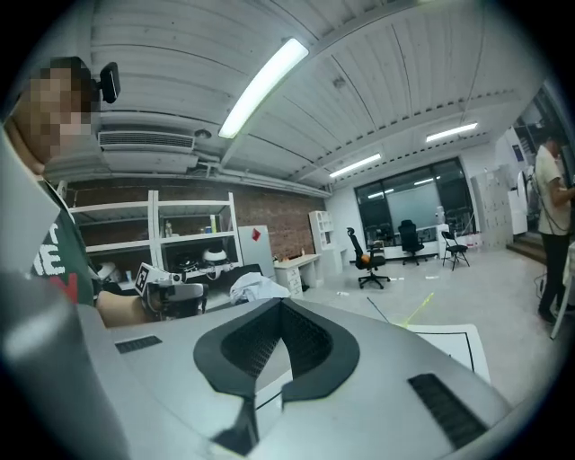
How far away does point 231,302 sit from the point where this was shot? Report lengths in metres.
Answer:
1.30 m
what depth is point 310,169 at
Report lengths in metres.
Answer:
3.04 m
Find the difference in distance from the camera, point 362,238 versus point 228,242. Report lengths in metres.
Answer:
2.07 m
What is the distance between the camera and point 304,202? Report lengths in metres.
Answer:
4.09 m
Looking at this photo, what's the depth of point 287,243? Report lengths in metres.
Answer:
3.31 m
